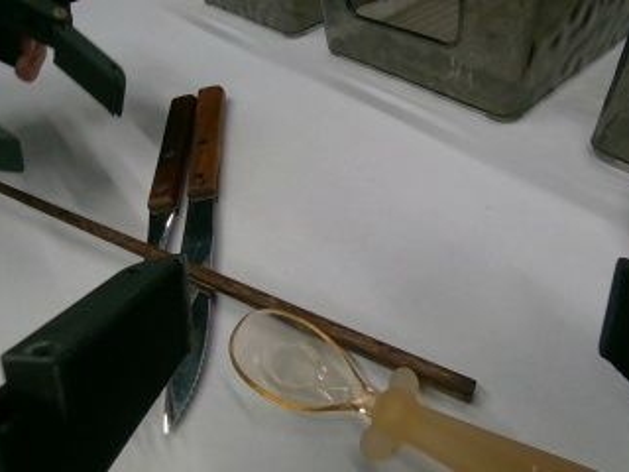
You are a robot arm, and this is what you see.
the translucent amber plastic spoon at pixel column 348, row 388 depth estimate (centimeters): 13.5
distance the surface at column 508, row 189 to the translucent amber plastic spoon at pixel column 348, row 388 (centimeters): 10.9
the surface at column 50, row 97 to the surface at column 327, row 207 depth separation (centimeters): 13.6
depth at the surface at column 439, row 191 (centimeters): 18.6
proximity winner the surface at column 576, row 205 vs the surface at column 394, row 419: surface at column 394, row 419
the surface at column 508, row 189 depth value (centimeters): 17.8
distance camera to the surface at column 217, row 278 (centimeters): 17.0
